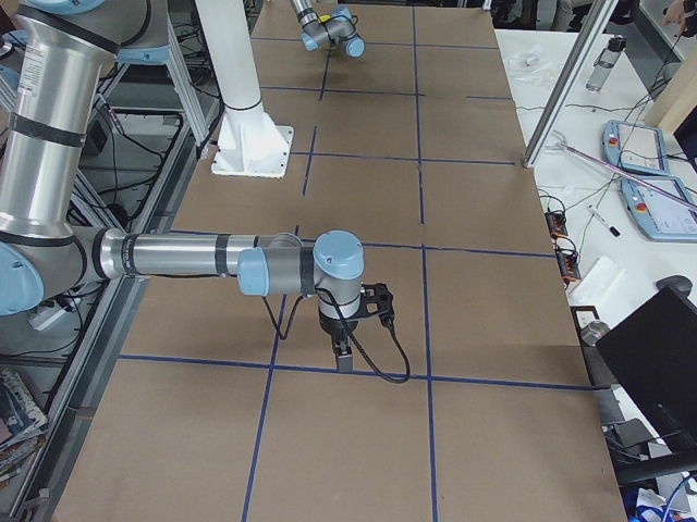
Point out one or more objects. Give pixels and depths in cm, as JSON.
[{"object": "stack of magazines", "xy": [24, 423], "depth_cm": 152.6}, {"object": "aluminium frame post", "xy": [592, 35], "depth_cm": 104.6}, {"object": "clear water bottle", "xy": [608, 57], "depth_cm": 180.7}, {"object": "long metal grabber stick", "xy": [559, 140], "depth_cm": 168.8}, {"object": "black monitor", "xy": [651, 351], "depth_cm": 82.7}]
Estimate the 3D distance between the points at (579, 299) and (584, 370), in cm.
28.7
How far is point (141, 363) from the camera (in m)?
1.028
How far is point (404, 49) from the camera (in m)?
1.912
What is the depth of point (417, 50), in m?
1.901
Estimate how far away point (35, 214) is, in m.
0.573
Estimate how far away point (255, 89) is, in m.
1.251
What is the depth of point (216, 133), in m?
1.423
